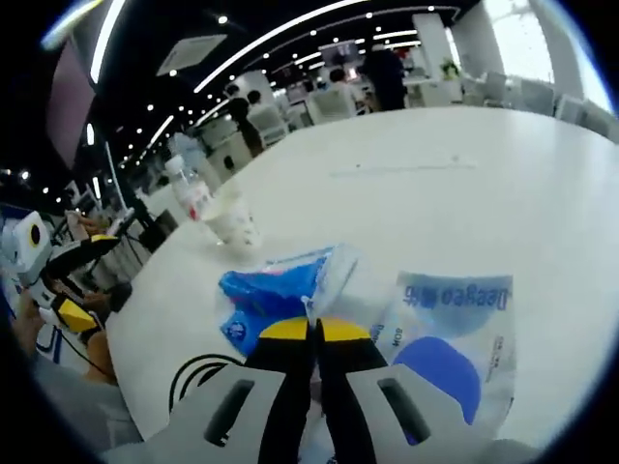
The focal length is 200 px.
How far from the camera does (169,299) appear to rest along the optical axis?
0.275 meters

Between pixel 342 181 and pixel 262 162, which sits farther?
pixel 262 162

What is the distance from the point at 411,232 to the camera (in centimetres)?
21.2

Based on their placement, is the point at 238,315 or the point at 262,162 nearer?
the point at 238,315

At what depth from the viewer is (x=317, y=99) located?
7.193 ft

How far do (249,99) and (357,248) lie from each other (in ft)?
10.211

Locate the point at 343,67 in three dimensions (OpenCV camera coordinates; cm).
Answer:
(45.4, -243.8, 237.0)

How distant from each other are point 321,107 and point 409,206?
2496 mm

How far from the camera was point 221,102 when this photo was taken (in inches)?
158.03

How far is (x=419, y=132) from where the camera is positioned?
44.5cm

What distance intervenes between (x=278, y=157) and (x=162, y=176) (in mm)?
5148

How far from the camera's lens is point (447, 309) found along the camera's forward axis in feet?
0.393

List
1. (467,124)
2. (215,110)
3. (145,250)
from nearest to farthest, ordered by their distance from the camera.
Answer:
(467,124), (145,250), (215,110)

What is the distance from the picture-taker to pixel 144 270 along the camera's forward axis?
410 millimetres

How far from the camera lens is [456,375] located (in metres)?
0.081

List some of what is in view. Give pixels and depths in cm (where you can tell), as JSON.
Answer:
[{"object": "blue packet", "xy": [271, 295], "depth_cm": 13.7}, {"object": "black coiled cable", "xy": [198, 372]}]

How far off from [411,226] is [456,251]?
0.065 metres

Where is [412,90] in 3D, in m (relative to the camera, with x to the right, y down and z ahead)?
(1.337, -1.871, 2.075)
